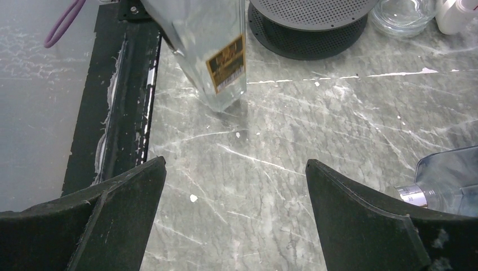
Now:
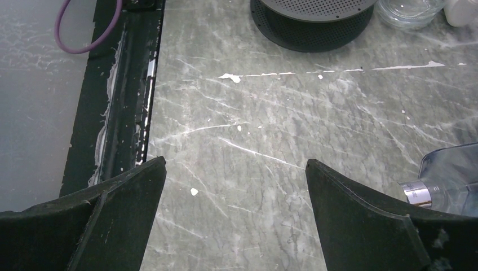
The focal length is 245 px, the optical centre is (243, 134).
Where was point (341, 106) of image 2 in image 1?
[338, 112]
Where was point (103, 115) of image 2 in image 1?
[104, 123]
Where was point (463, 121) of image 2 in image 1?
[457, 126]
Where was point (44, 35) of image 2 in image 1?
[46, 45]
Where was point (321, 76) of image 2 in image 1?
[317, 83]
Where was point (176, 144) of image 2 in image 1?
[176, 151]
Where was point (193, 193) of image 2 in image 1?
[192, 199]
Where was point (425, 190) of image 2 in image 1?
[421, 194]
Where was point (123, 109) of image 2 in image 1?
[123, 117]
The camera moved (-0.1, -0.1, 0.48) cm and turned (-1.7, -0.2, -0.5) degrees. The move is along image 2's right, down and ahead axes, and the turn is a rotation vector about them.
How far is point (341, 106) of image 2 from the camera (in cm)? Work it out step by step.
Match in image 1: (338, 112)
Lens distortion: small
With the camera's turn undone = (338, 112) rotated by (1.7, 0.2, 0.5) degrees = (339, 105)
Parallax in x = 339 - 341 = -2 px, too small to triangulate
Depth by eye ~ 34.5 cm
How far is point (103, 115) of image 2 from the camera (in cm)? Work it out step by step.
Match in image 1: (104, 123)
Lens distortion: small
With the camera's turn undone = (104, 123) rotated by (1.7, 0.2, 0.5) degrees = (105, 115)
Parallax in x = 105 - 103 = 2 px, too small to triangulate
Depth by eye ~ 37.1 cm
